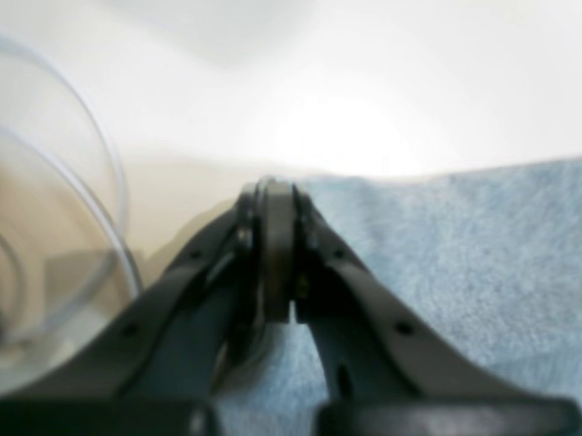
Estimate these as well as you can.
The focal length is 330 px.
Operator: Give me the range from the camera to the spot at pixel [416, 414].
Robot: 0.039 metres or so.
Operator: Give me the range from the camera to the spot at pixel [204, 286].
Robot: 0.075 metres or so.
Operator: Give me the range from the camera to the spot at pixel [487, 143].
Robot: 0.171 metres or so.
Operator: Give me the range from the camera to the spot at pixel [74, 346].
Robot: 0.155 metres or so.
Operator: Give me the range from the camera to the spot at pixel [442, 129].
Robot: 0.170 metres or so.
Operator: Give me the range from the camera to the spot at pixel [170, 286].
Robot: 0.071 metres or so.
